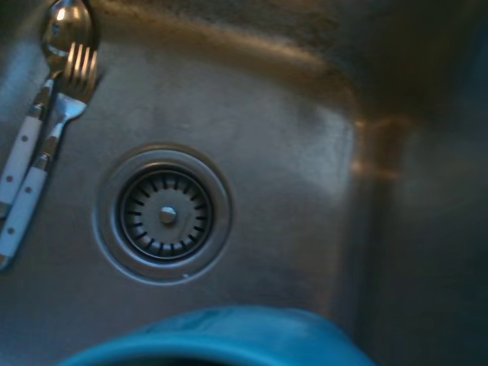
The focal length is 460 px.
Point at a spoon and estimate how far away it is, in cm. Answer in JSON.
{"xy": [69, 22], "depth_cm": 40.7}
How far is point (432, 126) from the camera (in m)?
0.366
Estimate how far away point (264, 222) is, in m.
0.409
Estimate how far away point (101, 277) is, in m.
0.394
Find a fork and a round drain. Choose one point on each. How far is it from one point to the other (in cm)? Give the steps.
Fork: at (77, 89), depth ≈ 41.2 cm
Round drain: at (165, 206), depth ≈ 40.9 cm
Offset across the image ≈ 13.1 cm
Depth offset = 41.2 − 40.9 = 0.3 cm
Total distance = √(offset across the image² + depth offset²) = √(13.1² + 0.3²) = 13.1 cm
